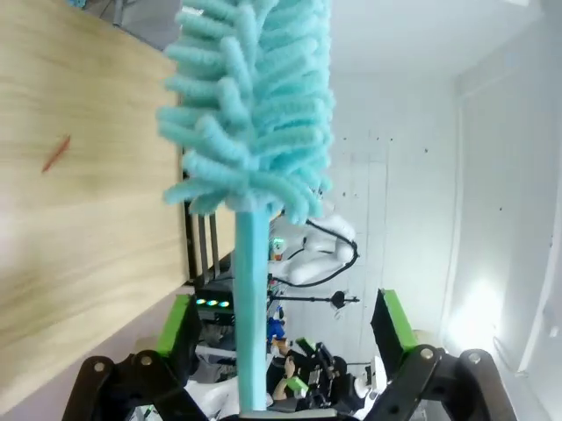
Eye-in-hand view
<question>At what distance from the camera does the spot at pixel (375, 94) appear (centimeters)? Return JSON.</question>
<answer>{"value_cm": 309.0}</answer>
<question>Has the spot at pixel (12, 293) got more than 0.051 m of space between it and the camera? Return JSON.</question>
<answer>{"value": true}</answer>
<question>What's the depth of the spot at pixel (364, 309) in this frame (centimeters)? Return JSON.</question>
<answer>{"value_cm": 351.2}</answer>
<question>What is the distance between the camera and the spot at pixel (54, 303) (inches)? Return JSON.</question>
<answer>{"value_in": 5.2}</answer>
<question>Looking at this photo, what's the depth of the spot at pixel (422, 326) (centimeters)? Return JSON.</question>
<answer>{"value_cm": 334.6}</answer>
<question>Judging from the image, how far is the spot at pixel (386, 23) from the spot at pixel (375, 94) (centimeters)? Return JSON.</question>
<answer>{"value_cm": 120.1}</answer>
